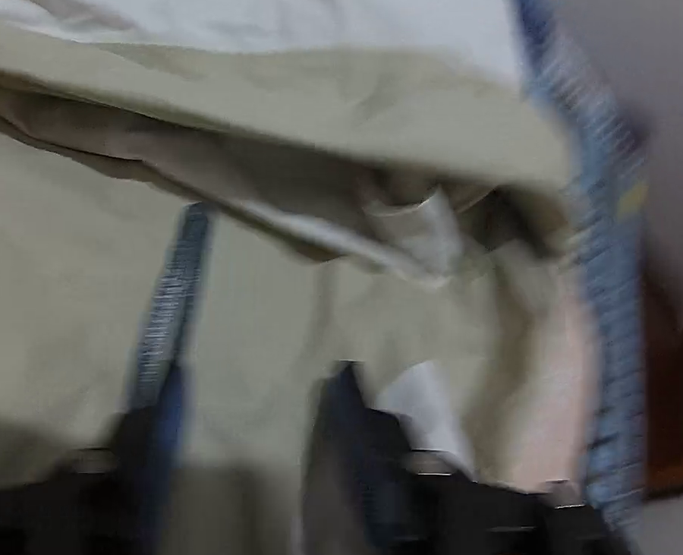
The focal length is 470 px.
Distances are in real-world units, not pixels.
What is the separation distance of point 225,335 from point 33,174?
7.5 cm

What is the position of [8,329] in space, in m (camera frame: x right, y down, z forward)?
(-0.078, 0.014, 0.089)

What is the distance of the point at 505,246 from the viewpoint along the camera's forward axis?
0.181 m

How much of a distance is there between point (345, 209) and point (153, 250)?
0.064 m

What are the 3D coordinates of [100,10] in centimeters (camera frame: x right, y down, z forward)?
(-9.4, -11.0, 14.8)

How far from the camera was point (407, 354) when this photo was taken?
149 mm

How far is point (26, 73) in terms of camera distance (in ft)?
0.389

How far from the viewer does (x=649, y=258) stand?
1651 mm

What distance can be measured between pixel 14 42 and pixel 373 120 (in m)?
0.137

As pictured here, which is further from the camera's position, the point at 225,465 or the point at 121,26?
the point at 121,26

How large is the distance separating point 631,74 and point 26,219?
5.272 ft

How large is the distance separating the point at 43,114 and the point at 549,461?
0.731 feet

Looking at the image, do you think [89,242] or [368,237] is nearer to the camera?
[89,242]

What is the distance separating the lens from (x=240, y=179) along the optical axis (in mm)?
140

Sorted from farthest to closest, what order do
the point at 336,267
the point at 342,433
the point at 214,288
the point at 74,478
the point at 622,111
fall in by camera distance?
the point at 622,111, the point at 336,267, the point at 214,288, the point at 342,433, the point at 74,478

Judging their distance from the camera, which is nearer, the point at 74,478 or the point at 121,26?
the point at 74,478

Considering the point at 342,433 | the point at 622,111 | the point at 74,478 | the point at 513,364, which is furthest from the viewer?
the point at 622,111

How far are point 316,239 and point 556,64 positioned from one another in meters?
0.385

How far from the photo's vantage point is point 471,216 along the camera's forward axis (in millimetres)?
177

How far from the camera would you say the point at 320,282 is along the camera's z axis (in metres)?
0.139

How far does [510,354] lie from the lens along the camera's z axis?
170 mm

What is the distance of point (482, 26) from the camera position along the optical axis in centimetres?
21.3

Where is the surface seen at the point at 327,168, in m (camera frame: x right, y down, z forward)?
(-0.004, -0.035, 0.148)
